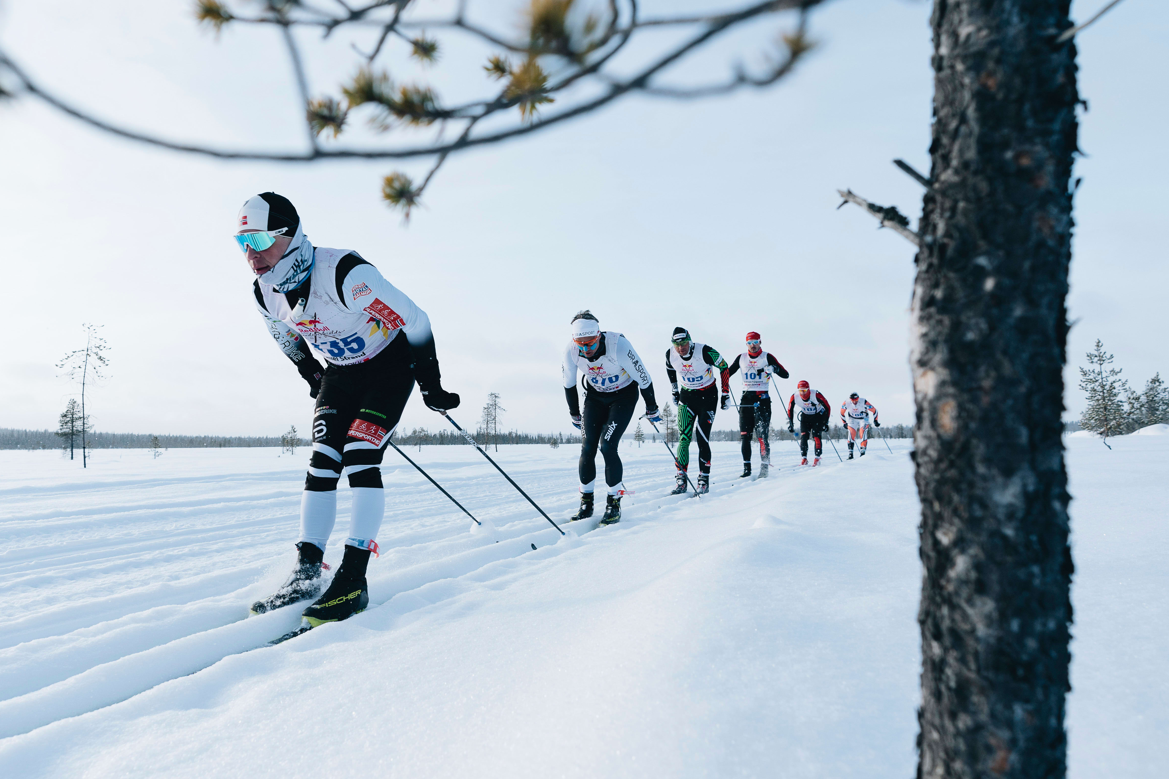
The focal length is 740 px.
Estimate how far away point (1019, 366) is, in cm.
124.5
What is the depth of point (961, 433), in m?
1.271
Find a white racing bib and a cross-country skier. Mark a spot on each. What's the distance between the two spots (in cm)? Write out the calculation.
White racing bib: pixel (336, 316), depth ≈ 288.7 cm
Cross-country skier: pixel (341, 390), depth ≈ 299.9 cm
Gap in the image plane ≈ 28.7 cm
Depth gap = 299.9 − 288.7 = 11.2 cm
Distance = √(gap in the image plane² + depth gap²) = √(28.7² + 11.2²) = 30.8 cm
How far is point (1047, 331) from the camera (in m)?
1.249
